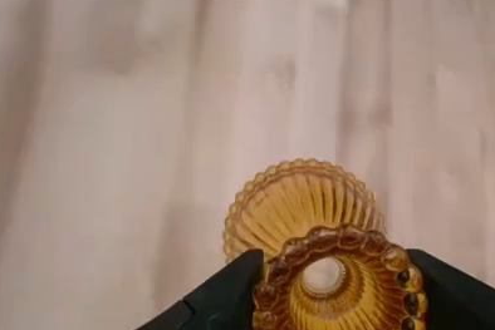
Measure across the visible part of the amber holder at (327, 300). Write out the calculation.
Actual size ≈ 3.5 cm
Edge pixels: (254, 302), (404, 248)
Size in the image = √((404 − 254)² + (302 − 248)²) = 159 px
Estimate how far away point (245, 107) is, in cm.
35.5
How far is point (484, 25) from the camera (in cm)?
42.9
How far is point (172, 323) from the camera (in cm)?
6.7
